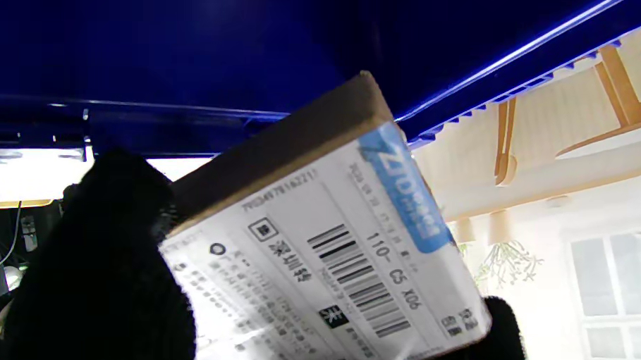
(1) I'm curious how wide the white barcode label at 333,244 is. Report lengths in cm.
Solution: The span of the white barcode label at 333,244 from edge to edge is 1.0 centimetres.
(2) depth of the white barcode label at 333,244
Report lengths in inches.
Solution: The distance from the camera to the white barcode label at 333,244 is 3.8 inches.
